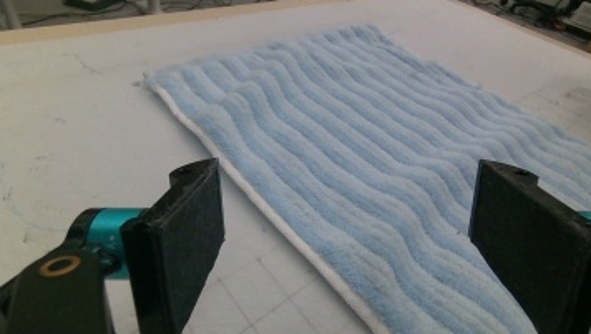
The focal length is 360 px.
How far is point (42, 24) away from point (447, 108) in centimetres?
193.7

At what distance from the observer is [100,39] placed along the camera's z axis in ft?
1.02

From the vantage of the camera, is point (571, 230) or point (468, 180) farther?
point (468, 180)

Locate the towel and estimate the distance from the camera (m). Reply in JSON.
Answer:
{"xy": [392, 147], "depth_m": 0.249}

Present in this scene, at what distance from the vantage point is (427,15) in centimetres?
49.3

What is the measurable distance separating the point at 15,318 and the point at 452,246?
18.5 cm

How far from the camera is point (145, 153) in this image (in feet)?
0.70

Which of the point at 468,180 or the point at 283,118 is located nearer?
the point at 468,180

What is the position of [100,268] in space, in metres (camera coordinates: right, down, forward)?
(-0.033, 0.017, 0.062)

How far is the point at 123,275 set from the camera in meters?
0.07

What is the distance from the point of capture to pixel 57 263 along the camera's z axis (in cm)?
6.3

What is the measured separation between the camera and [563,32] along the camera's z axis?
2752mm

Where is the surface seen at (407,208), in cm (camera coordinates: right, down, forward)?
(6.5, 2.4, 20.6)

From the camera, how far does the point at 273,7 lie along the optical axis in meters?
0.43

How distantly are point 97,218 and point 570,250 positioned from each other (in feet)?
0.31

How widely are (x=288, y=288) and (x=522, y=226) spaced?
10.6cm

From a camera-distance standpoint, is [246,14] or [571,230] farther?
[246,14]

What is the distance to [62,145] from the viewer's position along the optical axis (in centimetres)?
21.0
